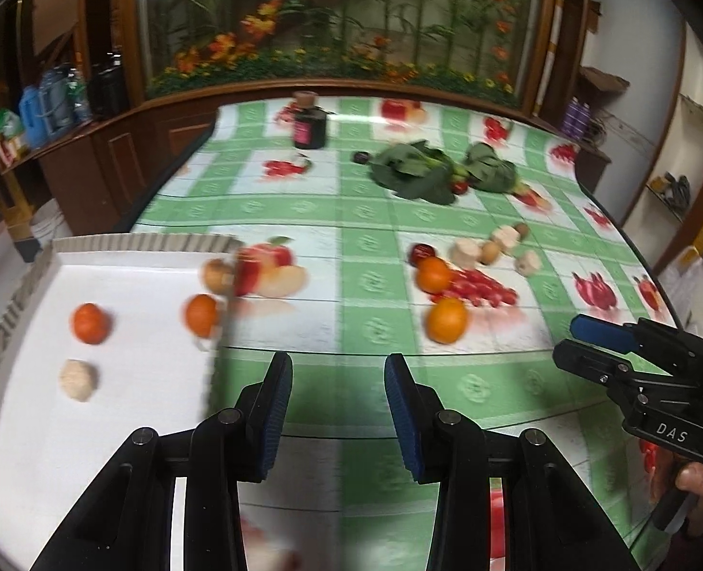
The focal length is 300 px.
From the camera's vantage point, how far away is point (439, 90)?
41.17 inches

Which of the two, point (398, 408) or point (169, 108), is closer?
point (398, 408)

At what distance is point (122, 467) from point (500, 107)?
5.077ft

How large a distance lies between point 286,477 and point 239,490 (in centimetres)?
3.0

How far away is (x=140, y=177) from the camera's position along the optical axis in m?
1.070

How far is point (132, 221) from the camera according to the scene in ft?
0.893

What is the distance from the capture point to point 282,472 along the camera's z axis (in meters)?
0.142

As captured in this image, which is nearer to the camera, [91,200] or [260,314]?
[260,314]

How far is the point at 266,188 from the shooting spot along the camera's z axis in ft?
1.108

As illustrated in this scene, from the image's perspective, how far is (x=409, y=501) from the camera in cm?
13.6

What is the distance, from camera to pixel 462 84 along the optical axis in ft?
3.426

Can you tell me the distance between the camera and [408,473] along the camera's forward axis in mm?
148

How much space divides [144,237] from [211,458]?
0.222 meters

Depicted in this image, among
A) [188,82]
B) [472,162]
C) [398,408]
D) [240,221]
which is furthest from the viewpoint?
[188,82]

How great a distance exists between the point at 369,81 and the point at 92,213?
4.681ft

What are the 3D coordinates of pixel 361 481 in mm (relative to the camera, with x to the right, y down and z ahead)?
(7, 113, 143)

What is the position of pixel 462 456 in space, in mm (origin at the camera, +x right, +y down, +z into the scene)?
(28, 42, 62)
